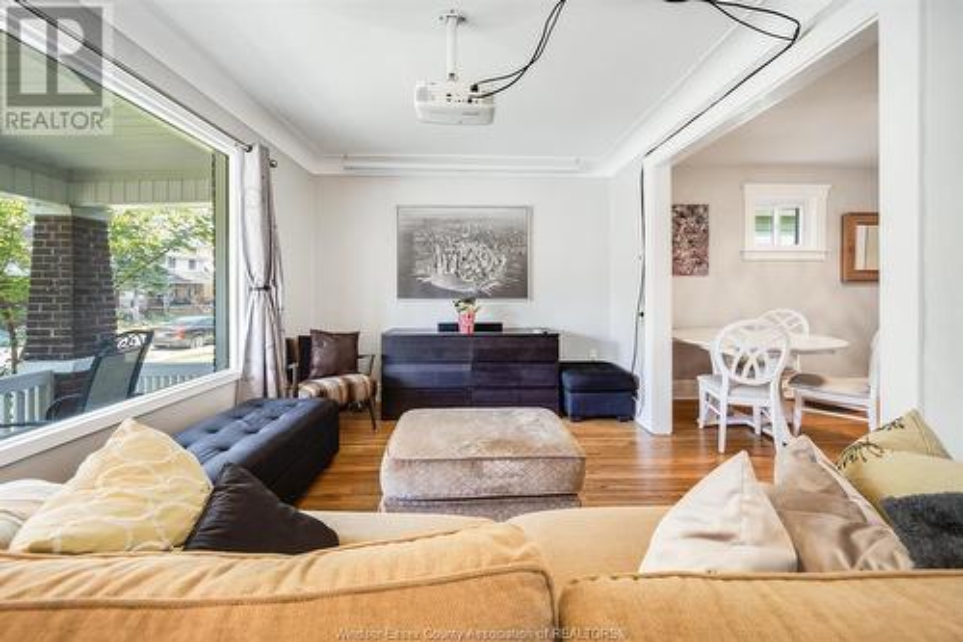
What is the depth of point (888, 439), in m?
1.007
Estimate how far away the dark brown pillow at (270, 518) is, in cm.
86.5
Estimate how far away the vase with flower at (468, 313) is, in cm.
402.0
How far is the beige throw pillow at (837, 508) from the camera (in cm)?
71.2
